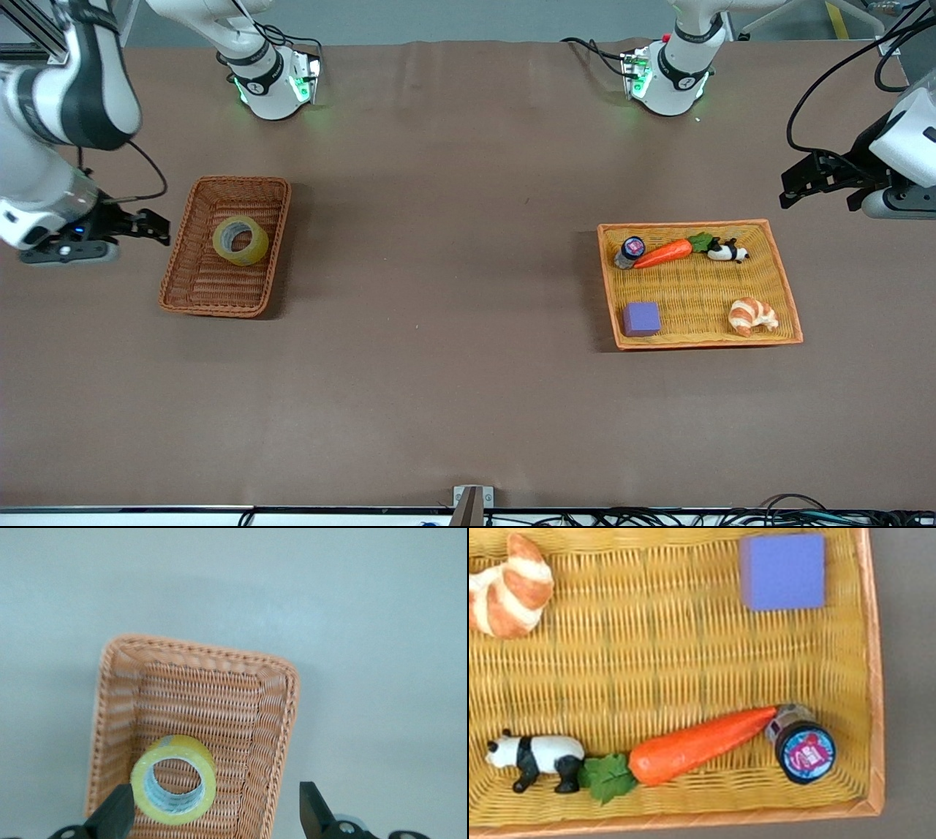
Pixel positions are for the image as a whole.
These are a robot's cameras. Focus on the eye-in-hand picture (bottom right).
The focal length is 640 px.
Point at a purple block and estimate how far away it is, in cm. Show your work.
Location: (784, 571)
Edges: (740, 572), (825, 572)
Apparent size = 825 - 740 = 85 px
True size ≈ 6.9 cm
Distance = focal length × true size / apparent size = 640 × 6.9 / 85 = 52.0 cm
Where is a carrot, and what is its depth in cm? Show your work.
Location: (698, 746)
Edges: (630, 771), (772, 717)
Apparent size = √((772 - 630)² + (771 - 717)²) = 152 px
True size ≈ 13.8 cm
Distance = focal length × true size / apparent size = 640 × 13.8 / 152 = 58.1 cm
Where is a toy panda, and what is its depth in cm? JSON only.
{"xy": [535, 759], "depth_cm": 58.2}
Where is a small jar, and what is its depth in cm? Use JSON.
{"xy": [805, 749], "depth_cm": 52.3}
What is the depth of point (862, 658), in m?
0.54
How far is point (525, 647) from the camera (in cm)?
59.7
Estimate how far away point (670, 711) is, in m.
0.60
